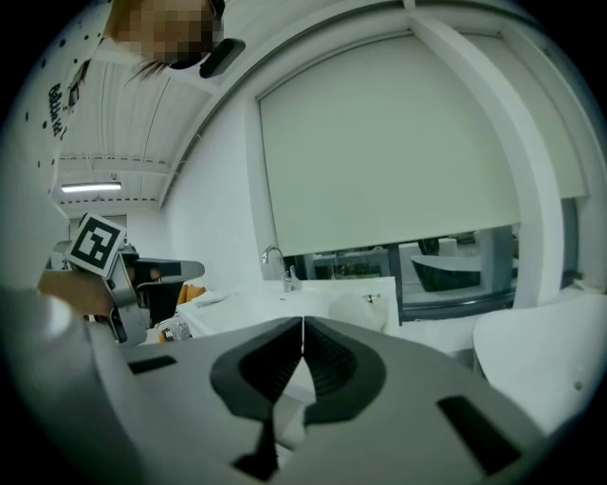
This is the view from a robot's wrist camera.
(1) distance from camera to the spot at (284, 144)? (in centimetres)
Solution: 93.7 centimetres.
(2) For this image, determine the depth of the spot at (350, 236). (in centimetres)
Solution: 78.2 centimetres.
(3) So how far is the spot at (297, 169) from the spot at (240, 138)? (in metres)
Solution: 0.571 metres.
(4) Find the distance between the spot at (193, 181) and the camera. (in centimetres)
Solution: 147.8 centimetres.
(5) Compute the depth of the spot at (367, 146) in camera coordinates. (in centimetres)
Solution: 66.6 centimetres.
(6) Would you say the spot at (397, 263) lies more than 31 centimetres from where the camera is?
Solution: Yes.
